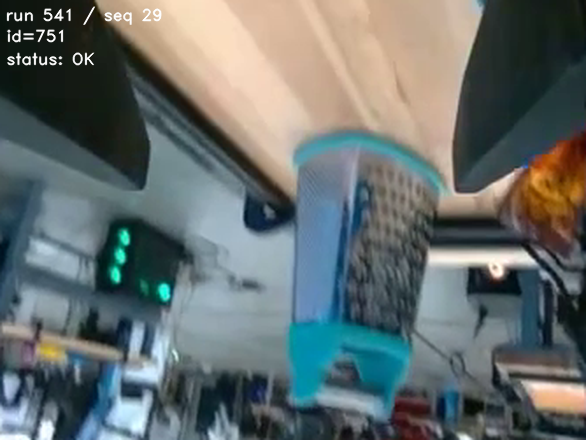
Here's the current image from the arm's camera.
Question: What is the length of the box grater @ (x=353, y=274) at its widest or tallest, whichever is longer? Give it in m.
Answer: 0.250

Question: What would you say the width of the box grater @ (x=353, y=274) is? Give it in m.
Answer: 0.129

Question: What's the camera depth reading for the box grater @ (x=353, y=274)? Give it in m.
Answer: 0.515

